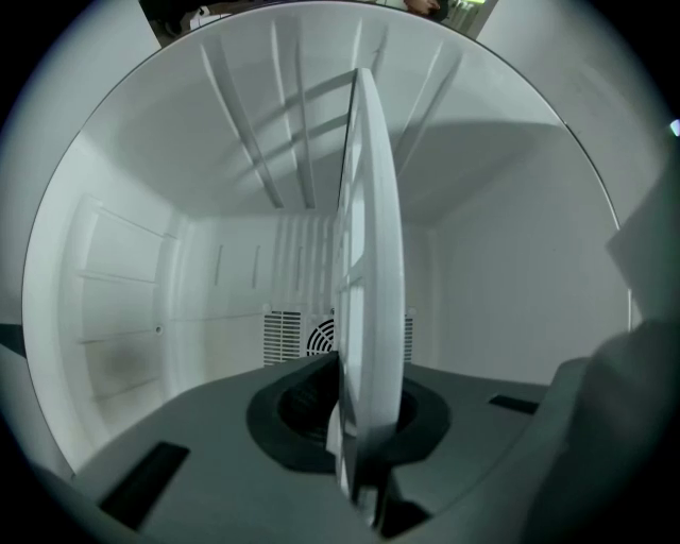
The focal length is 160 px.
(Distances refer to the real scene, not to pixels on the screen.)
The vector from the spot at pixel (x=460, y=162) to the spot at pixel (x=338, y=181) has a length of 5 in.
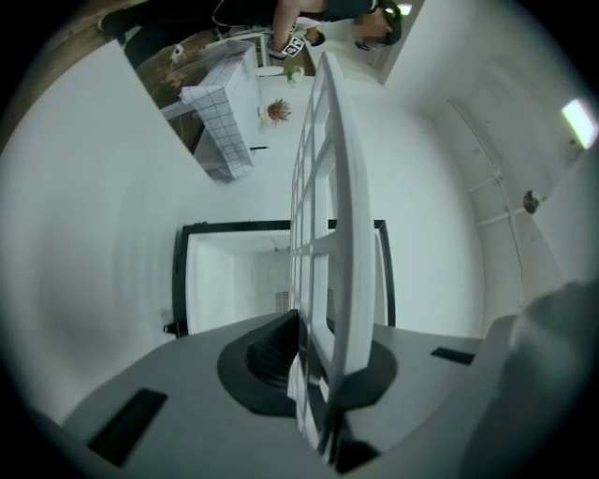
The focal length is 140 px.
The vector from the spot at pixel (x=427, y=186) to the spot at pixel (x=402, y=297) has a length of 42 in.
